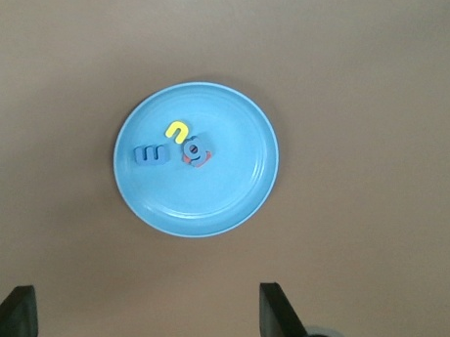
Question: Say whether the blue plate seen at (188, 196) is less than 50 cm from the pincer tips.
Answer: yep

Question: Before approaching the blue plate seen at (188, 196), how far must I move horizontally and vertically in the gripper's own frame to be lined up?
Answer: right 3.2 cm; down 3.6 cm

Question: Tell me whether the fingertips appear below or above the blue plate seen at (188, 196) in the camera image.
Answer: below

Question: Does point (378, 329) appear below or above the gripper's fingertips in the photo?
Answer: below

